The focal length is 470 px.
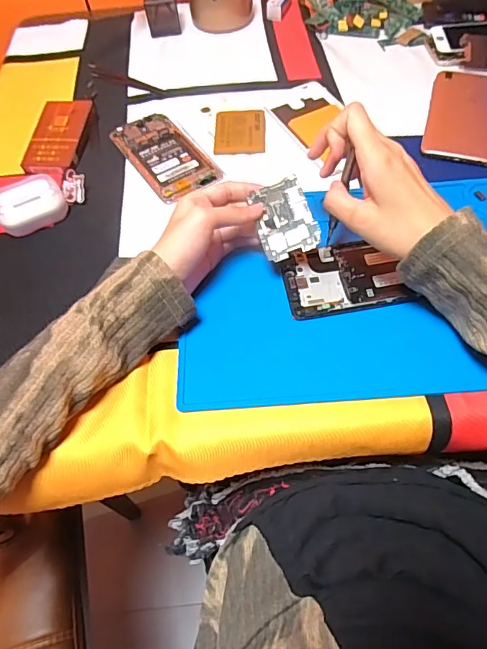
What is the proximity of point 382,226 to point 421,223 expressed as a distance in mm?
26

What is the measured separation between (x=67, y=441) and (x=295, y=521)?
0.187 meters

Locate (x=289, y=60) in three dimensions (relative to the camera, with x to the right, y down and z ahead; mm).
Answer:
(62, -342, 619)

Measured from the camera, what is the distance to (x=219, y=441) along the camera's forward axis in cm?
34.0

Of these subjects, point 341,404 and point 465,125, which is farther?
point 465,125

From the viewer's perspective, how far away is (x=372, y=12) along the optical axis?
642 mm

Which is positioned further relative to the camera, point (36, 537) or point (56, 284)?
point (36, 537)

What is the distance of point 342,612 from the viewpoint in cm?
30.7

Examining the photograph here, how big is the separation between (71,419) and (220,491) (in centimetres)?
17.8

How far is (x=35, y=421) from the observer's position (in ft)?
1.056

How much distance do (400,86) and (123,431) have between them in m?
0.507

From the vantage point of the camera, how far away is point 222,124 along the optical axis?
534 millimetres

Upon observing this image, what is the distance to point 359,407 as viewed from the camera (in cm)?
34.1

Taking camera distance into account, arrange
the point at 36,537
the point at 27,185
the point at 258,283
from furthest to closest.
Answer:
the point at 36,537 → the point at 27,185 → the point at 258,283

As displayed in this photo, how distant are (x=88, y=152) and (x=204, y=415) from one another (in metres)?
0.357

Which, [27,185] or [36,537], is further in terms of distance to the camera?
[36,537]

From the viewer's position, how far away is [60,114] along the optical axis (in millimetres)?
551

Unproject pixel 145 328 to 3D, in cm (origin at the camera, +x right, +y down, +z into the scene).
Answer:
(-7.4, 0.4, 36.2)

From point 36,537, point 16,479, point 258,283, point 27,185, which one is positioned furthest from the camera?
point 36,537

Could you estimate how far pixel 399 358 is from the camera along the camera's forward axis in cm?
36.3

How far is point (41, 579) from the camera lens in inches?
23.05

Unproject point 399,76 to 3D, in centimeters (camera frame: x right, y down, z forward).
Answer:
(19.1, -30.1, 57.3)

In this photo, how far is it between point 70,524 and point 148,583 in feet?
1.507
